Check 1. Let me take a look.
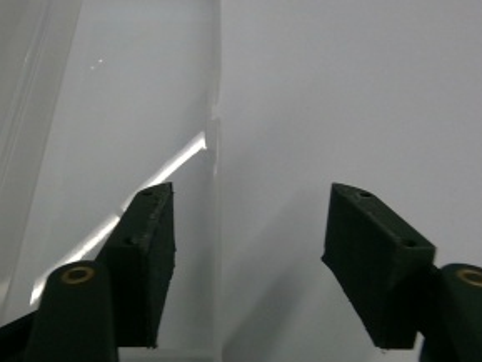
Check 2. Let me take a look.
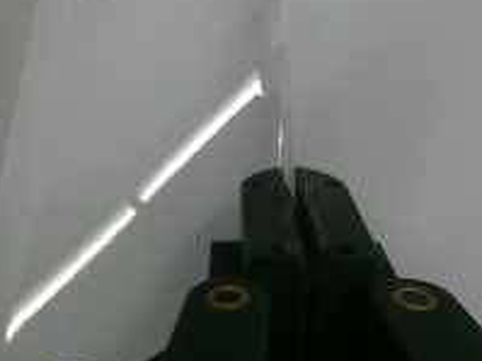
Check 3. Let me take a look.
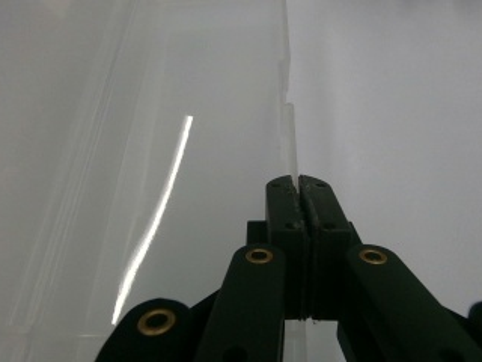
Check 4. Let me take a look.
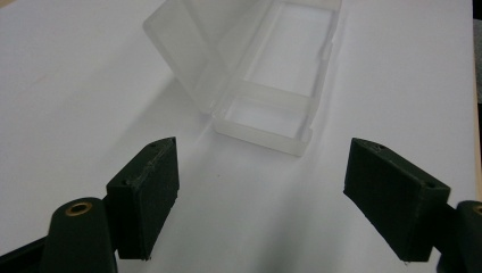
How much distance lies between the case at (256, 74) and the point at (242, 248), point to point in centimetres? Roughly 15.2 centimeters in a straight line.
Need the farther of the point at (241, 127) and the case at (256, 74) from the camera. It would be the case at (256, 74).
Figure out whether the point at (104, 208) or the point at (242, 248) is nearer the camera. The point at (104, 208) is nearer the lens.
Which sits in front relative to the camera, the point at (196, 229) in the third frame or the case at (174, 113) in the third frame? The point at (196, 229) in the third frame, by the look of it.
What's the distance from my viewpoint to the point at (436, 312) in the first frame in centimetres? Looks like 6.6 centimeters.
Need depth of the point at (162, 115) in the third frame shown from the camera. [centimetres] Estimated at 18.5 centimeters.
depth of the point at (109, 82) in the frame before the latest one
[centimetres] I'd say 20.6 centimeters.
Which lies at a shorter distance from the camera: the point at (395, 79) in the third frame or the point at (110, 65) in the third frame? Closer: the point at (395, 79) in the third frame
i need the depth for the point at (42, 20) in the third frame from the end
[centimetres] The point at (42, 20) in the third frame from the end sits about 15.0 centimeters away.
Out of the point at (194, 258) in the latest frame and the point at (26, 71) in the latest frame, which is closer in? the point at (194, 258) in the latest frame
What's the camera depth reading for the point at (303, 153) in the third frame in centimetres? Around 15.8 centimeters.
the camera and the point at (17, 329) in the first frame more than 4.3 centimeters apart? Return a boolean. True
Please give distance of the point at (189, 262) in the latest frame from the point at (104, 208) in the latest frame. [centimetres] approx 9.6 centimeters
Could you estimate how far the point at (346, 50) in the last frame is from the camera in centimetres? 25.2 centimeters.
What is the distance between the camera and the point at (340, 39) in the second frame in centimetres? Maybe 14.0 centimeters.
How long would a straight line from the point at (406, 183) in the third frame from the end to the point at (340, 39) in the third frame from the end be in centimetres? I'd say 4.4 centimeters.
